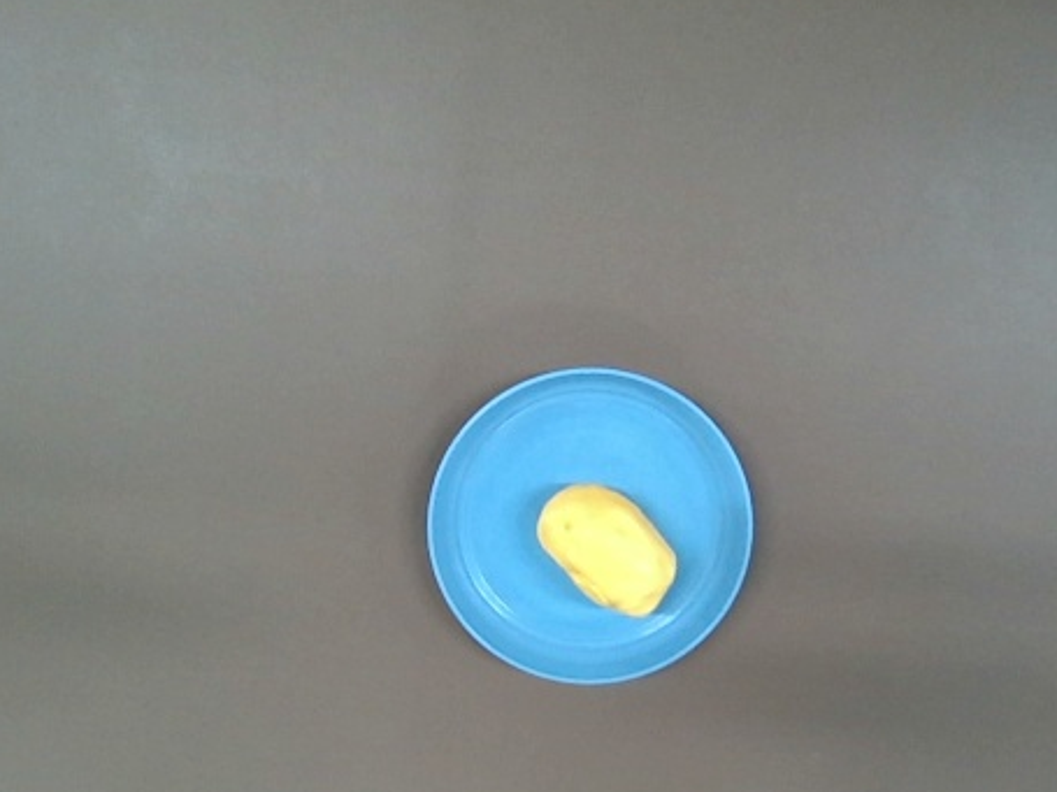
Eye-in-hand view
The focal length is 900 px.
comparing the yellow potato and the blue plate at pixel x=607, y=426, the one that's actually smaller is the yellow potato.
Seen from the camera, the offset of the blue plate at pixel x=607, y=426 from the yellow potato at pixel x=598, y=530 is 0.6 centimeters to the right, 6.4 centimeters up and 2.5 centimeters forward.
